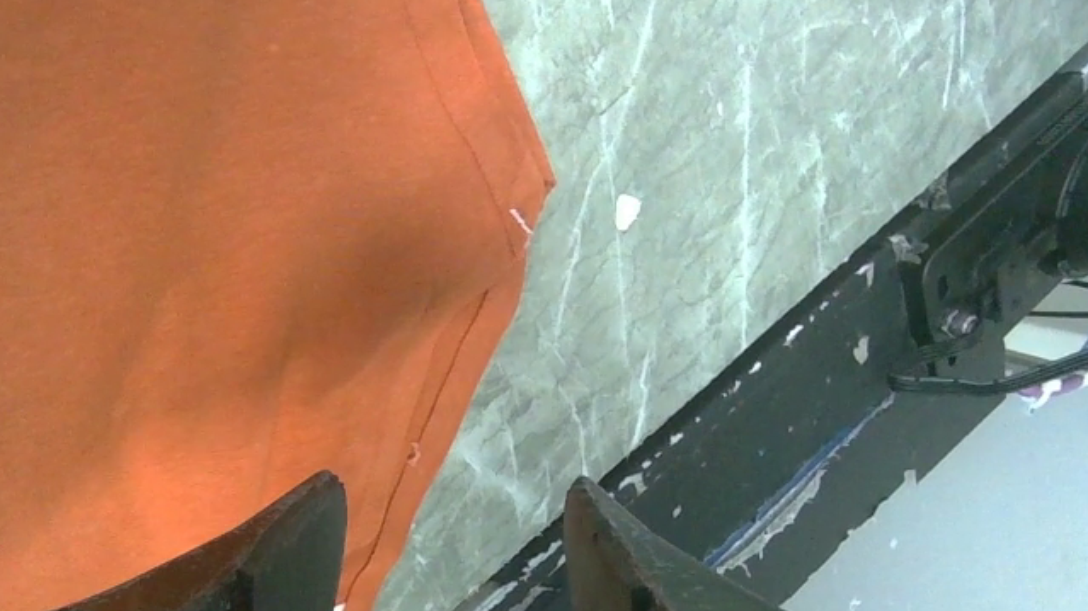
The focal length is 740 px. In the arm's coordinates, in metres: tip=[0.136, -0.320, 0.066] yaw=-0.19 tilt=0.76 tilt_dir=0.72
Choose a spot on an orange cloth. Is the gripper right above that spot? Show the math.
Orange cloth: pixel (145, 240)
Where the gripper would land: (359, 412)
Gap right in the image ≈ -0.047 m
Gap up in the image ≈ 0.046 m
Image right, in the arm's axes = (cos(yaw), sin(yaw)) = (cos(-0.19), sin(-0.19)) = (0.982, -0.189)
Image up, in the arm's axes = (-sin(yaw), cos(yaw)) = (0.189, 0.982)
Move = gap right × image right + gap up × image up = -0.047 × (0.982, -0.189) + 0.046 × (0.189, 0.982) = (-0.037, 0.054) m
Goal = tip + move = (0.136, -0.320) + (-0.037, 0.054) = (0.099, -0.266) m
Length of the move = √((-0.037)² + 0.054²) = 0.065 m
Lined up (within 0.02 m)? 0.065 ≥ 0.02, so no
